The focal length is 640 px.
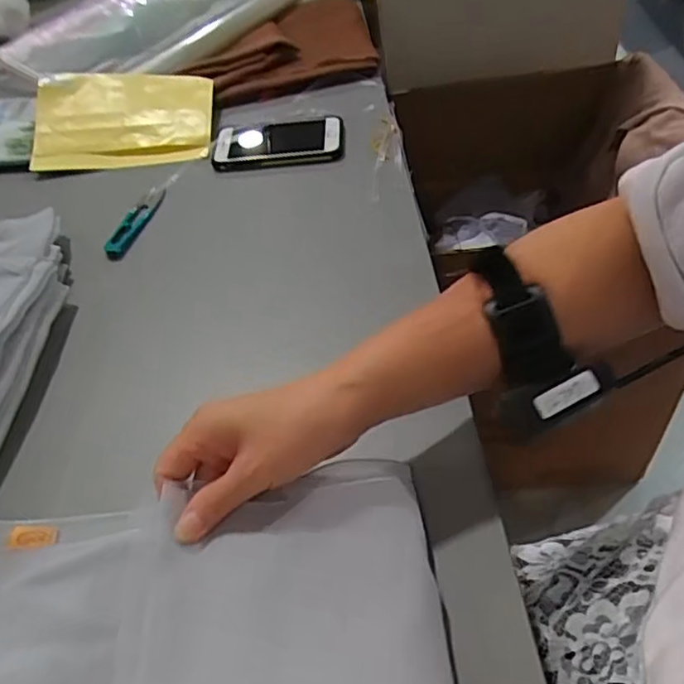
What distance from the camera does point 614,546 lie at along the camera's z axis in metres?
0.427

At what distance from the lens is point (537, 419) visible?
0.381 m

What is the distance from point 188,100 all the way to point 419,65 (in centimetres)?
61.1

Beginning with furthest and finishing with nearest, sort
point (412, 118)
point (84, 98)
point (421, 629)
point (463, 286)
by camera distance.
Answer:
point (412, 118), point (84, 98), point (463, 286), point (421, 629)

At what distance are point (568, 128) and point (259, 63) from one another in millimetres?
515

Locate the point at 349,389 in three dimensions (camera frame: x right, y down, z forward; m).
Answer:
(0.004, 0.027, 0.368)

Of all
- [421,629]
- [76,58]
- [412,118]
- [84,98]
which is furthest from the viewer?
[412,118]

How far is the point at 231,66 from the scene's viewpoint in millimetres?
734

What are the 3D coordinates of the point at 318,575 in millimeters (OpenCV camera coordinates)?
(-13, 132, 364)

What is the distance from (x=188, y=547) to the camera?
373mm

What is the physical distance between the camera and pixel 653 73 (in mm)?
869

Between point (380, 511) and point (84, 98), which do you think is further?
point (84, 98)

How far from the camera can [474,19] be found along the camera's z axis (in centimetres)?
108.0

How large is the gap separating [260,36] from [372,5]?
11.41 inches

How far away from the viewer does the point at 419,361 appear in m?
0.383

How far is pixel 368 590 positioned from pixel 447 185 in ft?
2.825

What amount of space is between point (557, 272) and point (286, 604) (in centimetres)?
24.7

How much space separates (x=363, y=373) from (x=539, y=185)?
0.852m

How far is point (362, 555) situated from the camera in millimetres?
367

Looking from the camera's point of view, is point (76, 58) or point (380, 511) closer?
point (380, 511)

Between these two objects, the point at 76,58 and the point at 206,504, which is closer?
the point at 206,504

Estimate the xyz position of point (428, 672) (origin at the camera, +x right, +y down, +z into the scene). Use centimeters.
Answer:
(4.6, 17.6, 34.3)

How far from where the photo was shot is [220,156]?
69.1cm
